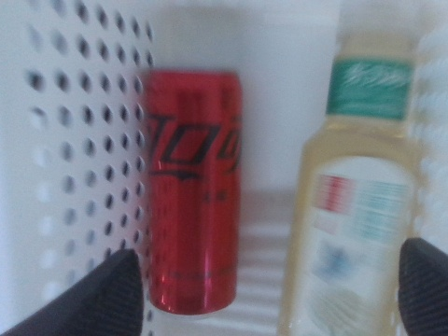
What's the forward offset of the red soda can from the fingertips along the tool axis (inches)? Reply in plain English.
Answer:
4.3 inches forward.
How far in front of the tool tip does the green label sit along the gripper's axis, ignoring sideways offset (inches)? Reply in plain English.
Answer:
3.9 inches or so.
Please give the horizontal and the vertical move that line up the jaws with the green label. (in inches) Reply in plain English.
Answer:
Jog 1.9 inches to the right and 1.4 inches up.
